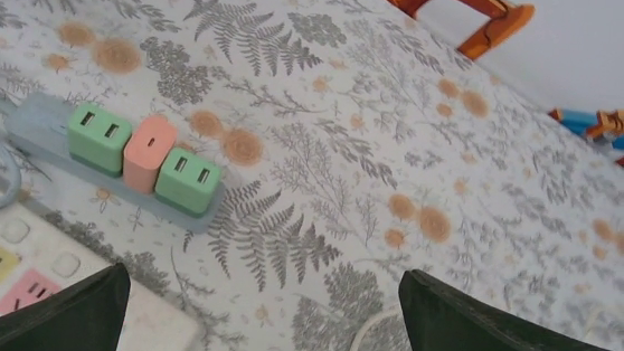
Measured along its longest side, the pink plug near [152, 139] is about 6 cm.
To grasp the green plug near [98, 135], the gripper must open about 4 cm.
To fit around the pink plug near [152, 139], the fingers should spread 3 cm.
